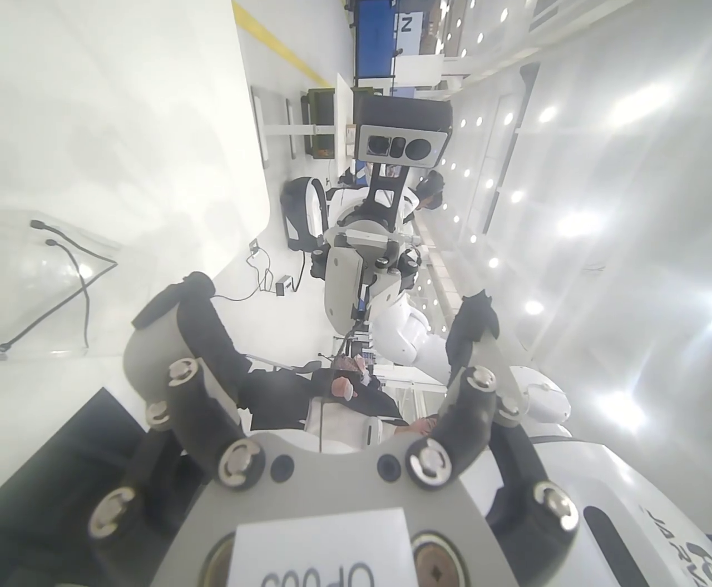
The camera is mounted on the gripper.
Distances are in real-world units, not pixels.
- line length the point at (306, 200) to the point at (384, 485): 229.0 cm
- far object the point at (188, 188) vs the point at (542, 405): the point at (542, 405)
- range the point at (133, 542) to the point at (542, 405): 59.6 cm
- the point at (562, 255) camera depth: 407.3 cm
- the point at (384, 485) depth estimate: 5.6 cm
